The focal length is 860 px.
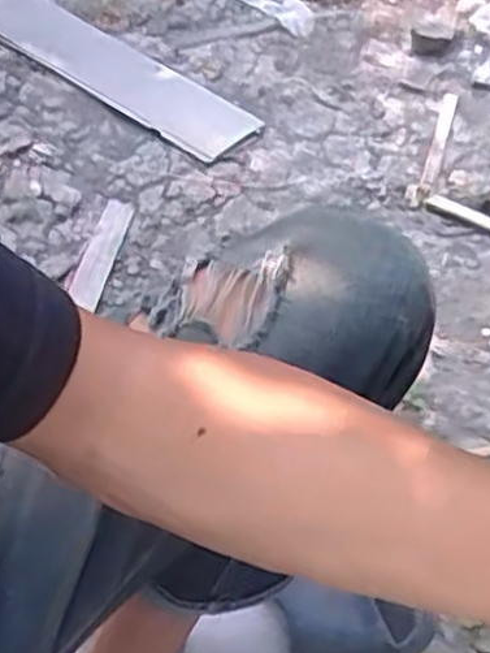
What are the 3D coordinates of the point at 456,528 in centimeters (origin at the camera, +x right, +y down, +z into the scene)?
(7.6, 7.3, 30.4)

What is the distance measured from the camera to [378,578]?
1.059 ft

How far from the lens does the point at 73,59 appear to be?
1.340 metres

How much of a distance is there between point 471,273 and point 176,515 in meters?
0.842

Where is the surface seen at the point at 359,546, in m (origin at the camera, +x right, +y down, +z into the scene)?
(0.044, 0.084, 0.321)

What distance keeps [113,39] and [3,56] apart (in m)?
0.170

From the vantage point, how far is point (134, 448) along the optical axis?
0.352 metres

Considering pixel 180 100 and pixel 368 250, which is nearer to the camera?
pixel 368 250

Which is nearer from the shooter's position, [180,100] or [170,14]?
[180,100]

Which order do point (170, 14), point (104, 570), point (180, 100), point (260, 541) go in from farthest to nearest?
point (170, 14) > point (180, 100) > point (104, 570) > point (260, 541)

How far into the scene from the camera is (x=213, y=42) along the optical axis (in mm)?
1398

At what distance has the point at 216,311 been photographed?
1.528ft

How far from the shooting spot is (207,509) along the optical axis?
349 mm

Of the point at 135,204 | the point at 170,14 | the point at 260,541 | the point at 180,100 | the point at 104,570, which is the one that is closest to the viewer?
the point at 260,541

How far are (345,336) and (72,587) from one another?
0.673ft

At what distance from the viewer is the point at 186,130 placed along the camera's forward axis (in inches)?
49.14

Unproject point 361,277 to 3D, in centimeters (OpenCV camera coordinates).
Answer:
(6.2, -2.5, 46.6)

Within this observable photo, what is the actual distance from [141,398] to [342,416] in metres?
0.083

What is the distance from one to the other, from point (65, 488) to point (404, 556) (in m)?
0.214

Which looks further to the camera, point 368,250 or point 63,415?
point 368,250

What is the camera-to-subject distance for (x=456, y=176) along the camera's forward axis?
122.1 centimetres

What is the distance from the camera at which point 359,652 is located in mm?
754

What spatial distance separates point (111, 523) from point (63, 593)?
51 millimetres
